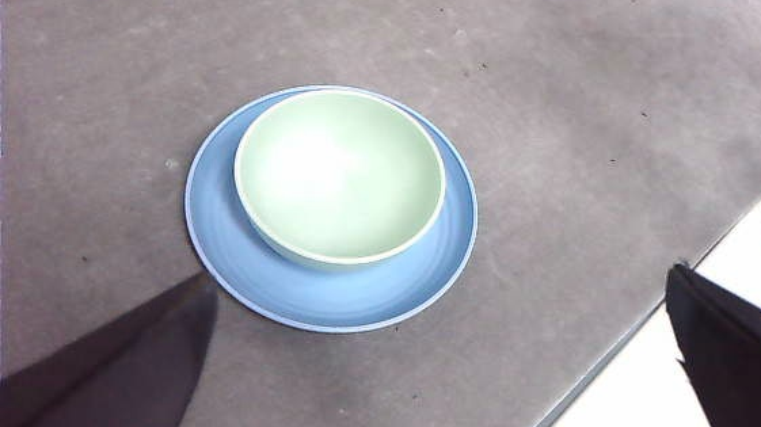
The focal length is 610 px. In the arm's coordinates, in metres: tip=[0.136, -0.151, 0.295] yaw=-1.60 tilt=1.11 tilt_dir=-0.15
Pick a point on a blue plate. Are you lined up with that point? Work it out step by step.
Blue plate: at (421, 279)
Where the gripper would land, going straight down: below the picture
Gap right in the picture ≈ 0.045 m
Gap up in the picture ≈ 0.151 m
Picture right, in the arm's axes = (cos(yaw), sin(yaw)) = (cos(-1.60), sin(-1.60)) = (-0.029, -1.000)
Picture up, in the arm's axes = (-sin(yaw), cos(yaw)) = (1.000, -0.029)
Move = gap right × picture right + gap up × picture up = 0.045 × (-0.029, -1.000) + 0.151 × (1.000, -0.029) = (0.150, -0.049) m
Target = tip + move = (0.136, -0.151) + (0.150, -0.049) = (0.286, -0.200) m
Distance to move = √(0.150² + (-0.049)²) = 0.158 m
Lined up (within 0.02 m)? 0.158 ≥ 0.02, so no
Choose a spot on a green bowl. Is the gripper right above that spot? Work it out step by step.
Green bowl: at (339, 175)
Where the gripper would land, going straight down: below the picture
Gap right in the picture ≈ -0.020 m
Gap up in the picture ≈ 0.226 m
Picture right, in the arm's axes = (cos(yaw), sin(yaw)) = (cos(-1.60), sin(-1.60)) = (-0.029, -1.000)
Picture up, in the arm's axes = (-sin(yaw), cos(yaw)) = (1.000, -0.029)
Move = gap right × picture right + gap up × picture up = -0.020 × (-0.029, -1.000) + 0.226 × (1.000, -0.029) = (0.227, 0.013) m
Target = tip + move = (0.136, -0.151) + (0.227, 0.013) = (0.363, -0.138) m
Distance to move = √(0.227² + 0.013²) = 0.227 m
Lined up (within 0.02 m)? 0.227 ≥ 0.02, so no
